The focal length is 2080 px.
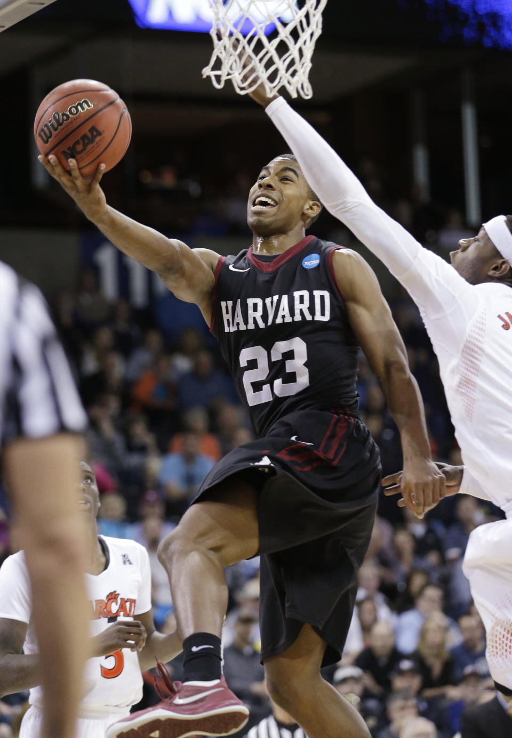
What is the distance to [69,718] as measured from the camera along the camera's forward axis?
140 inches

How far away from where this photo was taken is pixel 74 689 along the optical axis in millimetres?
3545

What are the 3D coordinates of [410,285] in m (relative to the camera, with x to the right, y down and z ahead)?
(0.57, -0.31, 7.64)

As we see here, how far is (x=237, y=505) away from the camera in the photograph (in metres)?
7.57

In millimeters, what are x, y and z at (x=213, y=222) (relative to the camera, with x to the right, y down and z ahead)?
(-603, -2061, 29250)

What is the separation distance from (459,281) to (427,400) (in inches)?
778

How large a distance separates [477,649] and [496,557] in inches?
428

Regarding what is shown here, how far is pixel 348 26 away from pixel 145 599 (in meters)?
19.8

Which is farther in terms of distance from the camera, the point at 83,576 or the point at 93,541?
the point at 93,541

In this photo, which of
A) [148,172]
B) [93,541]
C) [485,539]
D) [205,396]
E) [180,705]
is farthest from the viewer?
[148,172]

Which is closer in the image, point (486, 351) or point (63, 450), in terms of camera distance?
point (63, 450)

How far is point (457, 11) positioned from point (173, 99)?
4.85 meters

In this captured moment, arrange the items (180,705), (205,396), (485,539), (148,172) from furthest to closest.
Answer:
(148,172) → (205,396) → (485,539) → (180,705)

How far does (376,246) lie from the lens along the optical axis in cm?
773

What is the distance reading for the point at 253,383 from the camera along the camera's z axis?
8531 mm

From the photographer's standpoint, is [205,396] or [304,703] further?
[205,396]

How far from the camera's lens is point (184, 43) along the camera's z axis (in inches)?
1153

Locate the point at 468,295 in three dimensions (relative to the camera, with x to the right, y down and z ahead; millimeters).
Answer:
(784, -270, 7691)

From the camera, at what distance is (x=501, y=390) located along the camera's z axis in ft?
24.6

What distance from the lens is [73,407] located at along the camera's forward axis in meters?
3.65

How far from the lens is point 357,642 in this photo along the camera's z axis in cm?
1781

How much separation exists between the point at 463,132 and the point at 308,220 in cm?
2589

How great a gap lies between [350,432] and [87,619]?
15.5 ft
